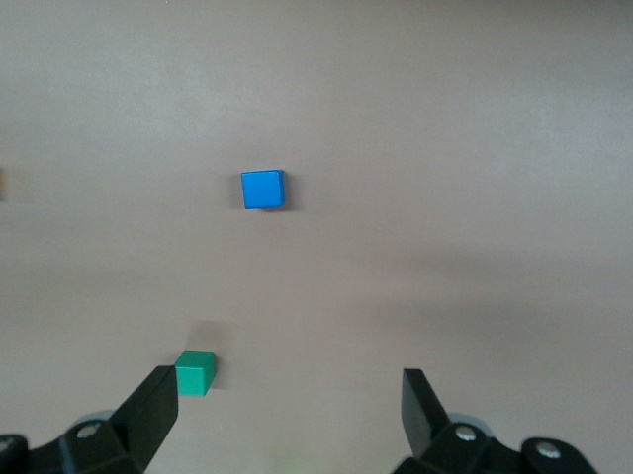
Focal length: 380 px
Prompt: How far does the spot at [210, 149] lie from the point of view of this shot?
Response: 54.6 cm

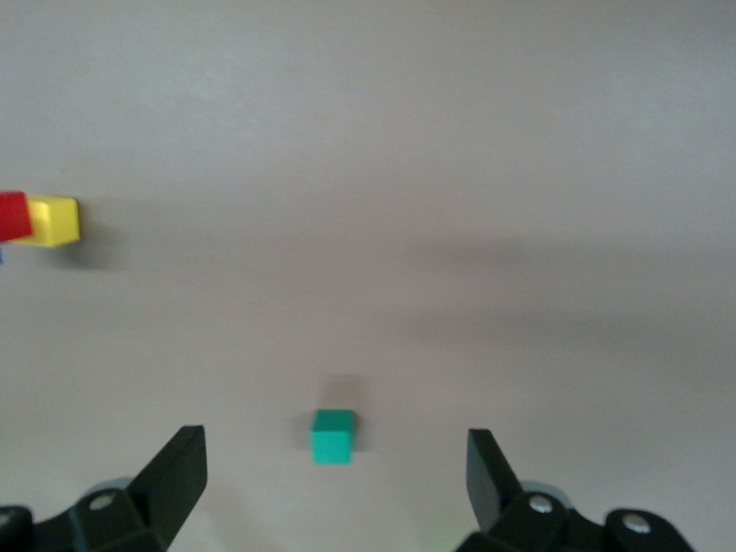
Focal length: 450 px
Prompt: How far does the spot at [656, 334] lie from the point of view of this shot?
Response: 54.5 cm

